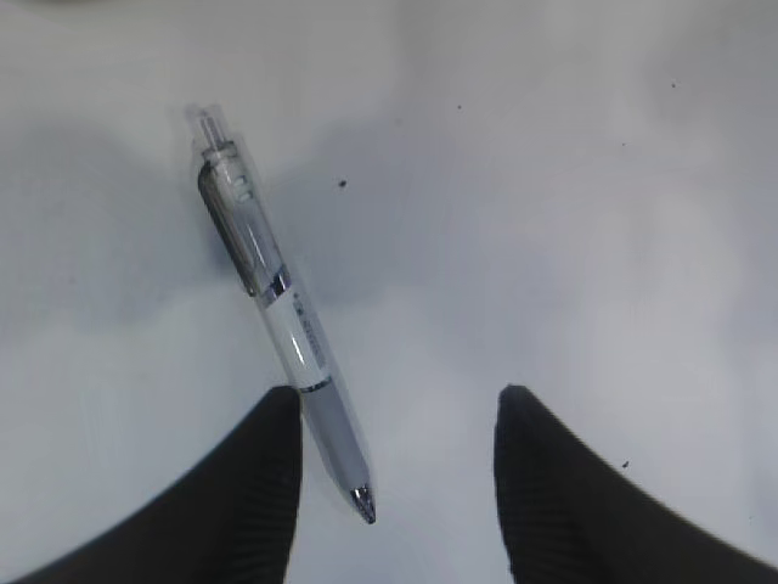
Does the grey-and-white click pen at (285, 323) lie closer than 5.9 inches to the tips of the claw? yes
